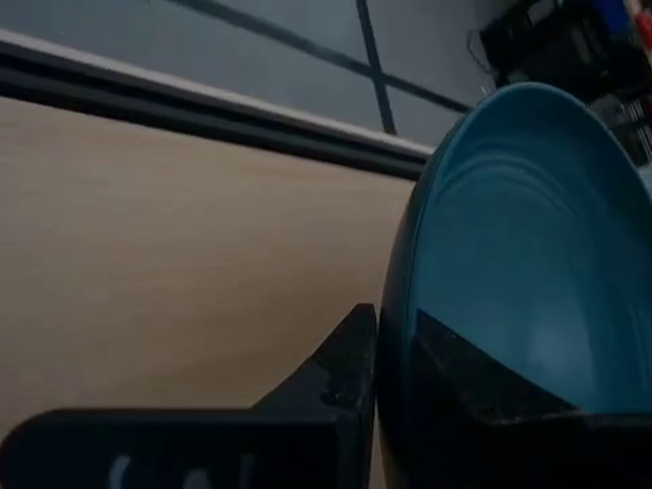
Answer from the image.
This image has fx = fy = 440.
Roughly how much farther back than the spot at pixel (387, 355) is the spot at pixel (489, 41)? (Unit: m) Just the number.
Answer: 2.715
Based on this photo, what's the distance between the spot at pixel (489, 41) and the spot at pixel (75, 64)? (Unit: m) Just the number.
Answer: 3.135
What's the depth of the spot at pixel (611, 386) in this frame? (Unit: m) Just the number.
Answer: 0.186
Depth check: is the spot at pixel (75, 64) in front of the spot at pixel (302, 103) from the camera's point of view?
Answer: yes
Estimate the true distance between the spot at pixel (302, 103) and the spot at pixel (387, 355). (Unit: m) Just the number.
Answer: 1.622
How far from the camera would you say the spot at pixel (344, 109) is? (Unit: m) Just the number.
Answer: 1.761
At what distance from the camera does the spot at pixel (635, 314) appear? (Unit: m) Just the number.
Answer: 0.200
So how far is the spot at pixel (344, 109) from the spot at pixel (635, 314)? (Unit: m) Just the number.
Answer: 1.664
